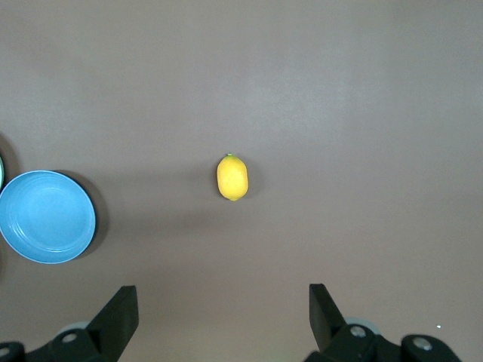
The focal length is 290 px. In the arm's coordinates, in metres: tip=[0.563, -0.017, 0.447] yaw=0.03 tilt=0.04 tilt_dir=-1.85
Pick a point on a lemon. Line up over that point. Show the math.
Lemon: at (232, 173)
Going straight down, the gripper lands at: (237, 183)
Gap right in the picture ~ -0.010 m
Gap up in the picture ~ 0.017 m
Picture right, in the arm's axes = (cos(yaw), sin(yaw)) = (cos(0.03), sin(0.03)) = (1.000, 0.030)
Picture up, in the arm's axes = (-sin(yaw), cos(yaw)) = (-0.030, 1.000)
Move = gap right * picture right + gap up * picture up = -0.010 * (1.000, 0.030) + 0.017 * (-0.030, 1.000) = (-0.011, 0.017) m
Goal = tip + move = (0.563, -0.017) + (-0.011, 0.017) = (0.552, 0.000) m
Distance to move = sqrt((-0.011)**2 + 0.017**2) = 0.02025 m
Already lined up (within 0.02 m)? 0.02025 >= 0.02, so no
